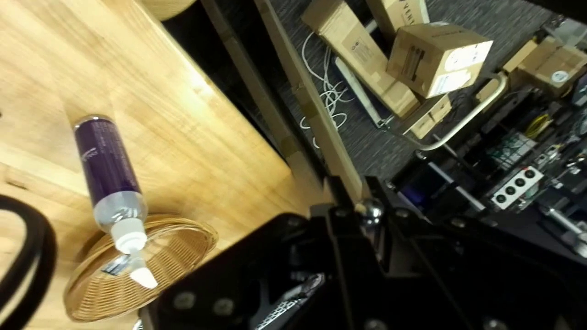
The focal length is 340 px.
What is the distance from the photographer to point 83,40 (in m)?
0.35

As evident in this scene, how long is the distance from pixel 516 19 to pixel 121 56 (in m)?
2.97

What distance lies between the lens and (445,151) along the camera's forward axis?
3.04 metres

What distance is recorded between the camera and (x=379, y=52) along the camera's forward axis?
163.7cm

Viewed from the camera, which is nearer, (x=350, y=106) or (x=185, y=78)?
(x=185, y=78)

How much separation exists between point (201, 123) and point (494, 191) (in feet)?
9.63

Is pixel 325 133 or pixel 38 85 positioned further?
pixel 325 133

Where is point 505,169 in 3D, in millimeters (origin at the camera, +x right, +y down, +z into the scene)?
(1847, 39, 2945)

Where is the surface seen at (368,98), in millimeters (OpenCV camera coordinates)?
(455, -408, 2042)

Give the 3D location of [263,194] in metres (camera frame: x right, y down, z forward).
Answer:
(-0.065, 0.062, 0.729)

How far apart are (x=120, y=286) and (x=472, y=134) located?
129.01 inches

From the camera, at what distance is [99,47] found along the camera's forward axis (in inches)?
14.28

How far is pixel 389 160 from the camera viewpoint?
2.85 meters

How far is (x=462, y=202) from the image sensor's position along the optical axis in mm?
2899

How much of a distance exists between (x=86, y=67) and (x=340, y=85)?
1.67 metres

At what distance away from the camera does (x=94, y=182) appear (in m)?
0.34

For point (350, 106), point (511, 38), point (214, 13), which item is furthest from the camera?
point (511, 38)

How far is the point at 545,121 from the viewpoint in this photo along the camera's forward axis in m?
2.90

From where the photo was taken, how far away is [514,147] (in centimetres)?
297.3

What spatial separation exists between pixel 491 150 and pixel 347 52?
2.24 meters

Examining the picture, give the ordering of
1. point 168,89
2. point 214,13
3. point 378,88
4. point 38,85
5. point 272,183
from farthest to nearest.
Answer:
1. point 378,88
2. point 214,13
3. point 272,183
4. point 168,89
5. point 38,85

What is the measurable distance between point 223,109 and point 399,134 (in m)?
1.72

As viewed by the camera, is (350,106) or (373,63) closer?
(373,63)
